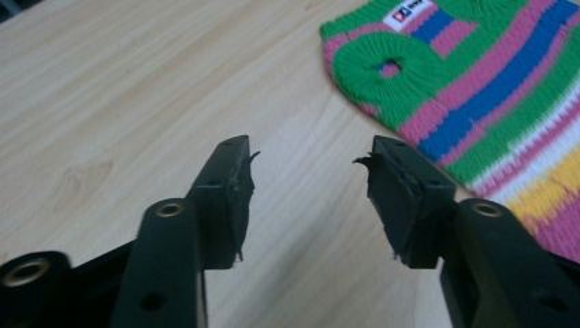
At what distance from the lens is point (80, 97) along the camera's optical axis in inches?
7.85

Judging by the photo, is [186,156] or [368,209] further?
[186,156]

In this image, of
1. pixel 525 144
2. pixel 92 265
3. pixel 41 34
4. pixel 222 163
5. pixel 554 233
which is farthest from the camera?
pixel 41 34

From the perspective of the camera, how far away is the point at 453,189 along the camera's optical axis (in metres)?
0.076

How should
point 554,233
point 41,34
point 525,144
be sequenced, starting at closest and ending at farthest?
point 554,233 < point 525,144 < point 41,34

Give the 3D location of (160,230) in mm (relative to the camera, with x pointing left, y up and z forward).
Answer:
(29, -15, 67)

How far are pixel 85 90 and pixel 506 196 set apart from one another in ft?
0.861

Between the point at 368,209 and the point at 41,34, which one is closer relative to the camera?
the point at 368,209

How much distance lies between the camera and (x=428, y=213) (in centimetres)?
7.8

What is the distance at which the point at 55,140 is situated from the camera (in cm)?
18.5

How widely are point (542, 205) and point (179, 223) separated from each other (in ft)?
0.539

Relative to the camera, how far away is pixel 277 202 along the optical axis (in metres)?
0.157

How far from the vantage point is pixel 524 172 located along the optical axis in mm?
150

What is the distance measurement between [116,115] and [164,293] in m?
0.174

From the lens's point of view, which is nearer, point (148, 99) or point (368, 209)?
point (368, 209)

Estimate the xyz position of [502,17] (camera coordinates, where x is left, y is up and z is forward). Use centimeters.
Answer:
(-14.5, 10.0, 20.0)

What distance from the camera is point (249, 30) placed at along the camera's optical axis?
0.218 m

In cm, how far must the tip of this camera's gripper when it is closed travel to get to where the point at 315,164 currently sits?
5.3

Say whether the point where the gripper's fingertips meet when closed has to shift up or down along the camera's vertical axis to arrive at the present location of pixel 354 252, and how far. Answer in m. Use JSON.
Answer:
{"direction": "down", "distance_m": 0.035}

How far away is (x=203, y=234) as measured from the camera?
0.080 meters

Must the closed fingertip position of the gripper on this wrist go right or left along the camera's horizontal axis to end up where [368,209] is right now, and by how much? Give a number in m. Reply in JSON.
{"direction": "right", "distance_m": 0.031}

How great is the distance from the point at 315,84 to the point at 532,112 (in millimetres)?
125

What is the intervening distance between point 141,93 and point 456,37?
212mm

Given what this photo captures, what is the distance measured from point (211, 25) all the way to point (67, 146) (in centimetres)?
13.0

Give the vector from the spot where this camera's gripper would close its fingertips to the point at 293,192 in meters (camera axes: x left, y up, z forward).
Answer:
(0.008, -0.007, 0.046)

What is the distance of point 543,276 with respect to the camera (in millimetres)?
54

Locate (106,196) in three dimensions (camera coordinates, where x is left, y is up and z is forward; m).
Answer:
(0.103, -0.018, 0.165)
